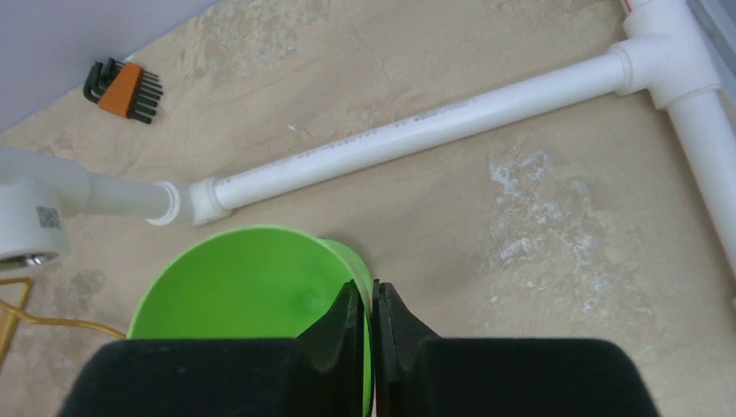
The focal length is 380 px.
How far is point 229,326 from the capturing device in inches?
6.03

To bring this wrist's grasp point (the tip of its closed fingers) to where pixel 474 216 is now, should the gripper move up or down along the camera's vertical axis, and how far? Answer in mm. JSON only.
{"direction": "up", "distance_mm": 24}

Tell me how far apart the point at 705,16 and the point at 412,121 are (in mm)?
228

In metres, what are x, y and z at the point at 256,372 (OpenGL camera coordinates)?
(-0.010, -0.013, -0.032)

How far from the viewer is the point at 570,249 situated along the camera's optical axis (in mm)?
260

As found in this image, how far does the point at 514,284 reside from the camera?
26.6 cm

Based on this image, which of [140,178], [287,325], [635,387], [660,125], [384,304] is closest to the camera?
[635,387]

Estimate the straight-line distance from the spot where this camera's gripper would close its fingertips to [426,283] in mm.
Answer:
138

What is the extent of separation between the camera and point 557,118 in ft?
0.885

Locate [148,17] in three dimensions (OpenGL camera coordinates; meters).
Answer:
(-0.200, 0.173, -0.330)

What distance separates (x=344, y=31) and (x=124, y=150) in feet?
0.747

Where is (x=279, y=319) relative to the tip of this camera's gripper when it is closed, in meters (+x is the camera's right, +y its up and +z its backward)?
(-0.041, -0.022, -0.022)

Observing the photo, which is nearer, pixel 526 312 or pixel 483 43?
pixel 526 312

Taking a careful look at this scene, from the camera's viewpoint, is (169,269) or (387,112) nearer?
(169,269)

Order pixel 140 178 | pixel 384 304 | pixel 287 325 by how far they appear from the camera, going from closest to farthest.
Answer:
1. pixel 384 304
2. pixel 287 325
3. pixel 140 178

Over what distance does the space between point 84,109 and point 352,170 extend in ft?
0.926

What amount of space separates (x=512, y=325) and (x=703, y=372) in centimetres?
11.8

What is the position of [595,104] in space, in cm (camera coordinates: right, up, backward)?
(15.7, 7.7, -26.5)

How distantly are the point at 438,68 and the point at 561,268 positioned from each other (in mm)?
173

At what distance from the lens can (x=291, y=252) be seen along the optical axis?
0.147 meters

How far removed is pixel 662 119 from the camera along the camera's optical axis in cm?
25.5

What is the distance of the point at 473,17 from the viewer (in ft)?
0.949

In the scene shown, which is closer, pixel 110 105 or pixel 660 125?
pixel 660 125

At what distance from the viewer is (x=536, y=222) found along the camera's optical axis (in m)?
0.266

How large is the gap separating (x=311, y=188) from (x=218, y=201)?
0.234ft

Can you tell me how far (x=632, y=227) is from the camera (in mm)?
253

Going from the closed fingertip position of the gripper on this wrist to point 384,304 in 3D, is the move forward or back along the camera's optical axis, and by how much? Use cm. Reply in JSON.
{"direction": "back", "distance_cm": 3.8}
